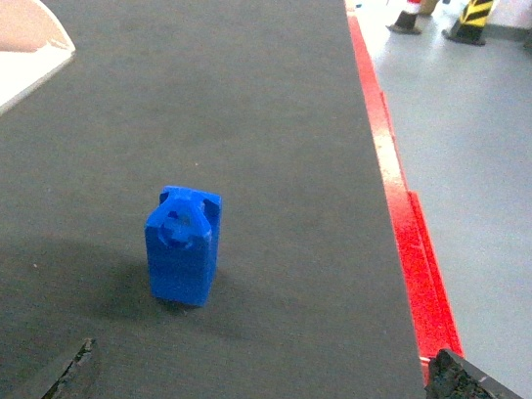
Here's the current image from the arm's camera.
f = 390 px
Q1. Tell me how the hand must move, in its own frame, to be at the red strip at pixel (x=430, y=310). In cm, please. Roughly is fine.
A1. 16 cm right, 15 cm down, 19 cm forward

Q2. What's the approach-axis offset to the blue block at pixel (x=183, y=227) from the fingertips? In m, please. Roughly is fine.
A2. Around 0.15 m

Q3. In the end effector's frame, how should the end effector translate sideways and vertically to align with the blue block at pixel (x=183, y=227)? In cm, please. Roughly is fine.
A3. 4 cm left, 5 cm down

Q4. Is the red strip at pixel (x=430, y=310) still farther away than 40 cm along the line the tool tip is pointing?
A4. Nope

